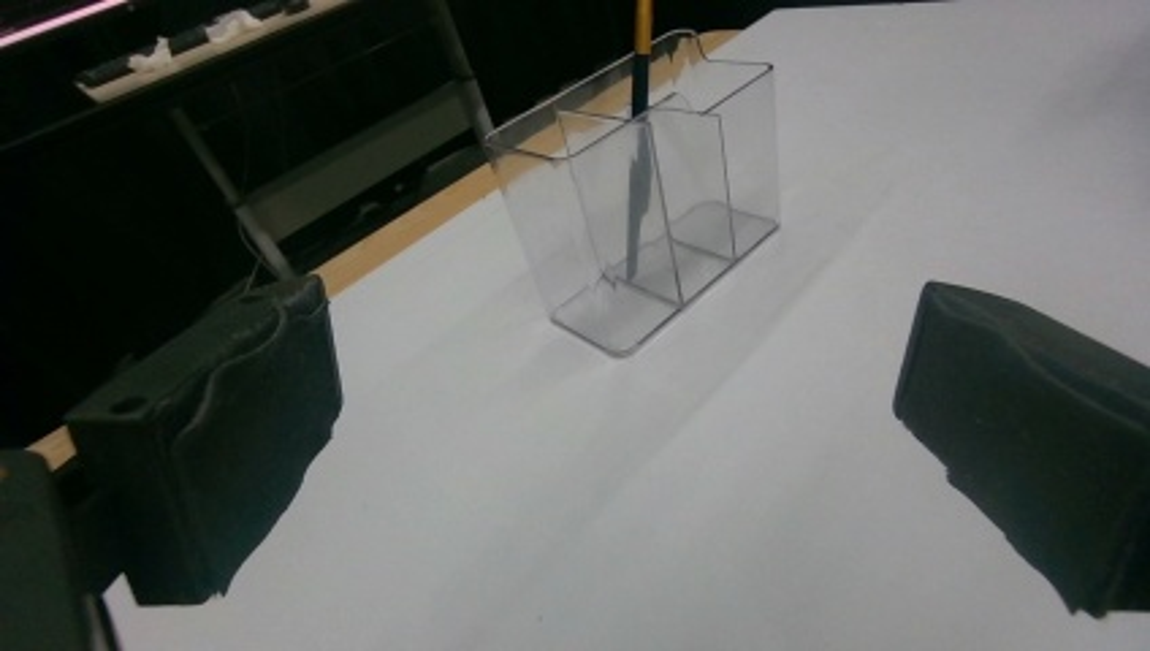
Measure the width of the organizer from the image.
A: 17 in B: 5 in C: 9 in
B
